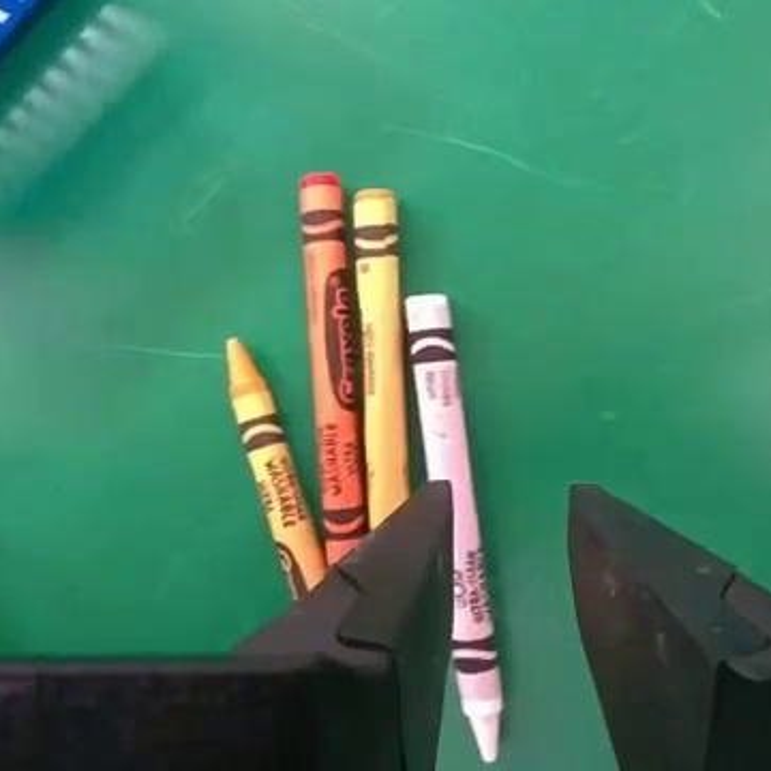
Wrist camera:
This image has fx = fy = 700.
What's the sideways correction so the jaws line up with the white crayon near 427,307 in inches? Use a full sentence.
The off-center distance of the white crayon near 427,307 from the gripper centerline is 0.6 inches to the left.
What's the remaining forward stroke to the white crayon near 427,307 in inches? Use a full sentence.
Ignoring sideways offset, the white crayon near 427,307 is ahead of the fingertips along the approach axis by 1.5 inches.
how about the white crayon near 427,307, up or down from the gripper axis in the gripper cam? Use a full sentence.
To line up on the white crayon near 427,307, the camera view shows the gripper should go up.
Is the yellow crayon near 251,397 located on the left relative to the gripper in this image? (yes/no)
Yes.
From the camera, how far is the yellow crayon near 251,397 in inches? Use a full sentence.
The yellow crayon near 251,397 has a depth from the camera of 5.8 inches.
